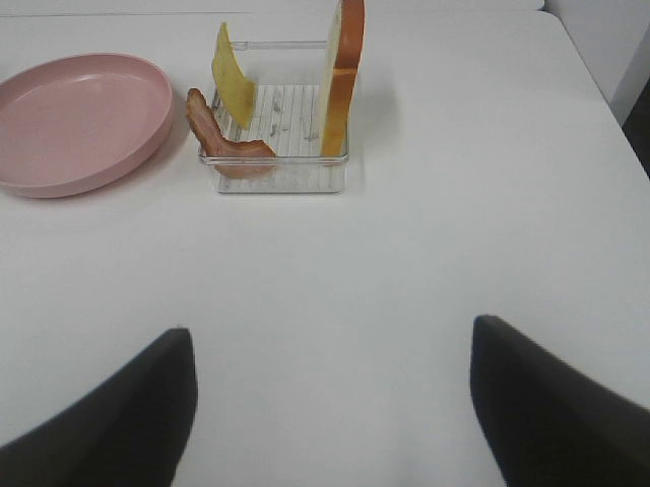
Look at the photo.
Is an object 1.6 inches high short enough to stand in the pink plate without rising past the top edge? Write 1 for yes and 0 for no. 0
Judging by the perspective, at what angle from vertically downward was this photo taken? Approx. 37°
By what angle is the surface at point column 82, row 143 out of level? Approx. 1°
